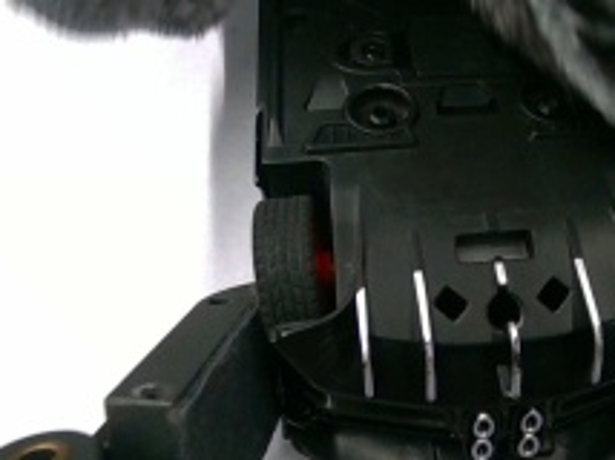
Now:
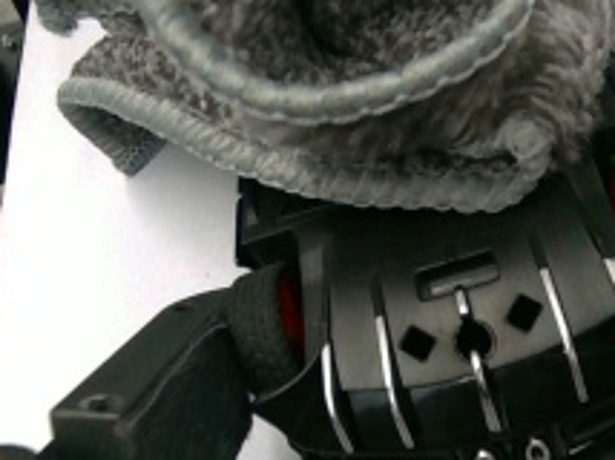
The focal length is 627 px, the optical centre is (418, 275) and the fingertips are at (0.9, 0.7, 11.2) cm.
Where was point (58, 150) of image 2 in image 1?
[20, 92]
